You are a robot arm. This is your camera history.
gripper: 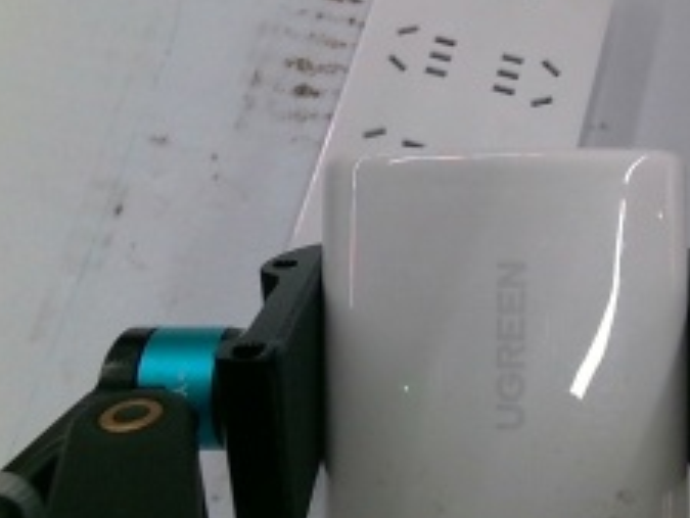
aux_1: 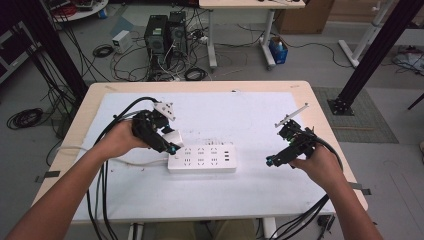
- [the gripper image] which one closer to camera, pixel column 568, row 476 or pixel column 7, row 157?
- pixel column 568, row 476
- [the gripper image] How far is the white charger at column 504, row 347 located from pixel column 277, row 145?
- 8.3 in
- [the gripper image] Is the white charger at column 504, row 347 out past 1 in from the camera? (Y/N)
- Y
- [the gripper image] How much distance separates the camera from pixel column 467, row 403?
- 2.9 in
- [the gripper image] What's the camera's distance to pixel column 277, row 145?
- 10.7 in
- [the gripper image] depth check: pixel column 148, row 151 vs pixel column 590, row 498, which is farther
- pixel column 148, row 151
